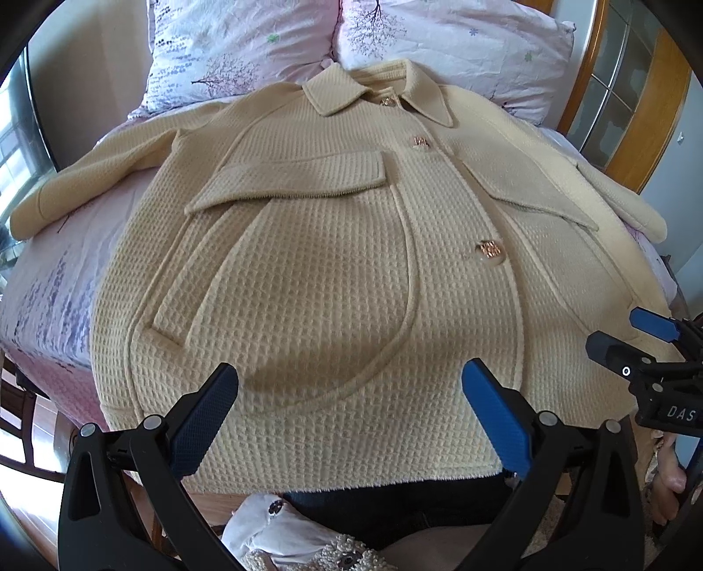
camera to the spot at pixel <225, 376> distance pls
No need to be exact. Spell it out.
ninety-seven millimetres
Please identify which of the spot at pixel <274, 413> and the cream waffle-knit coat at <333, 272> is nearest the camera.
the spot at pixel <274, 413>
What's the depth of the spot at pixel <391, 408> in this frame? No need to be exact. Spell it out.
one hundred twenty-seven millimetres
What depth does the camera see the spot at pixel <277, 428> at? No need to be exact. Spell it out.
one hundred fifteen millimetres
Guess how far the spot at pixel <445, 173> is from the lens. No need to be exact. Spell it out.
two hundred twenty-five millimetres
